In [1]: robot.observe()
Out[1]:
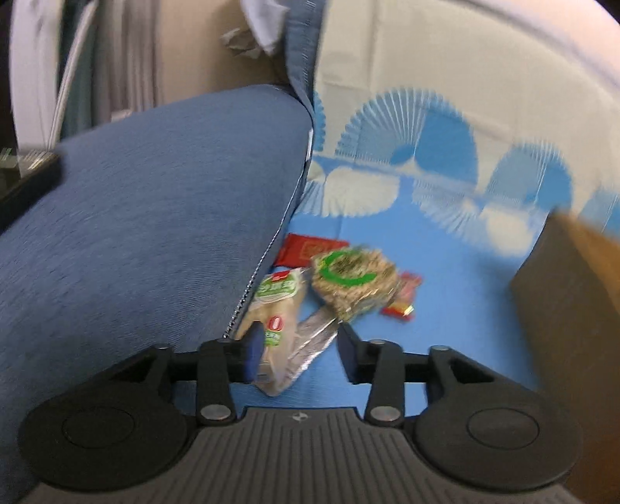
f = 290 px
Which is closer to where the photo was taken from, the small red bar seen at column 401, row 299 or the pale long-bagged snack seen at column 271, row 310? pale long-bagged snack
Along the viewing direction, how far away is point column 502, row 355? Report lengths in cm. 23.7
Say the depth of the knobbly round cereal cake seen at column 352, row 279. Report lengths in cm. 25.7
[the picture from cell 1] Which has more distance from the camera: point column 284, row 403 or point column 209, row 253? point column 284, row 403
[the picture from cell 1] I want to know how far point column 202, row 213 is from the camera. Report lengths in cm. 15.9
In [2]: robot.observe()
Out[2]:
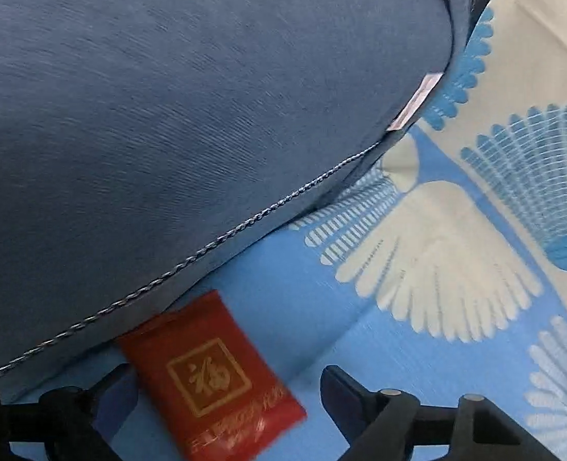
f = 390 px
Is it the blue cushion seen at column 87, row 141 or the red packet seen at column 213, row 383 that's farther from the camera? red packet
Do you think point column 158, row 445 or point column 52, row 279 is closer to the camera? point column 52, row 279
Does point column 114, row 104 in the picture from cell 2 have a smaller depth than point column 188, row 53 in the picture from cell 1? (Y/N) Y
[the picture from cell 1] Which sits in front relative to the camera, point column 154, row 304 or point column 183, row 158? point column 154, row 304
